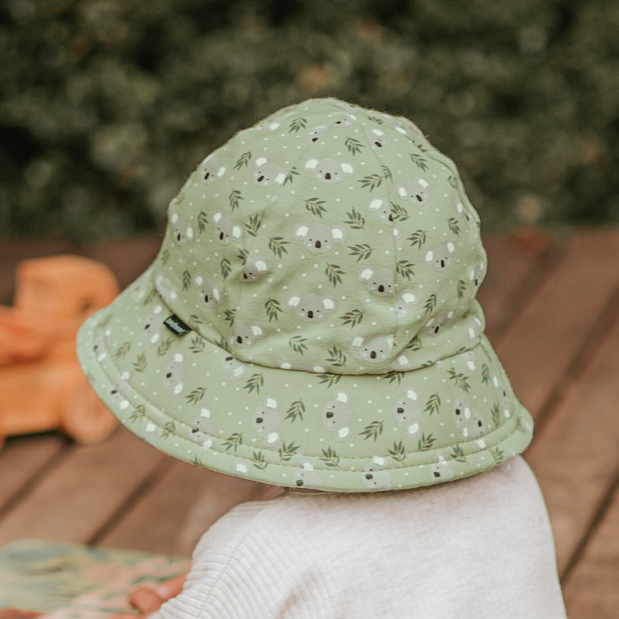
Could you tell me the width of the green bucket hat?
21.4 centimetres
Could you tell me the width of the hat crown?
17.5 centimetres
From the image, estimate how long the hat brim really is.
24.6 centimetres
